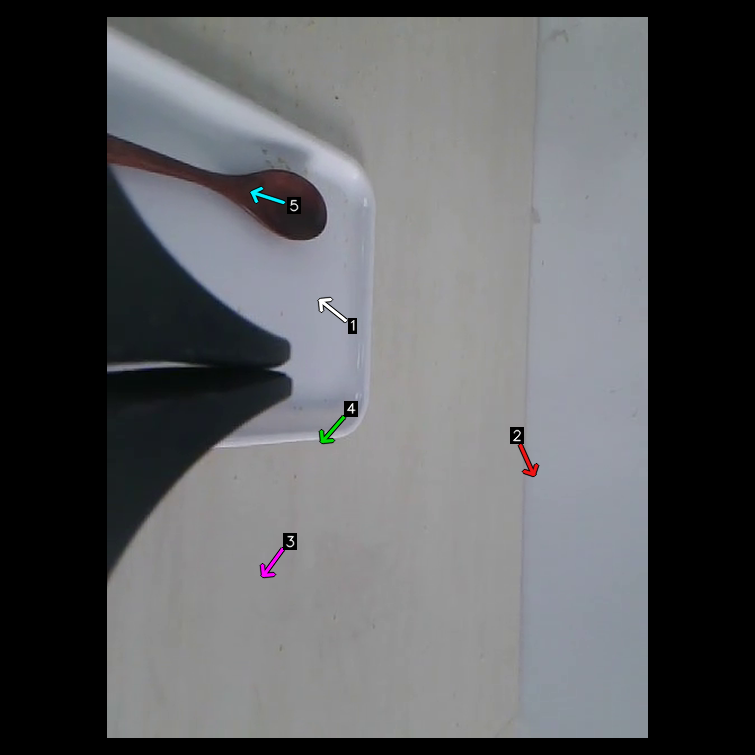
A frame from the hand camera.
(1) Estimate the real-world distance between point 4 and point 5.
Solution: 0.174 meters
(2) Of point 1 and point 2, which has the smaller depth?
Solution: point 1
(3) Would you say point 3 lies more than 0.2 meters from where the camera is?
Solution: yes
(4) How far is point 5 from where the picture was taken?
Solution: 0.331 meters
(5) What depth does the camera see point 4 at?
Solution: 0.401 meters
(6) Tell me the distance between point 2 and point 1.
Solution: 0.419 meters
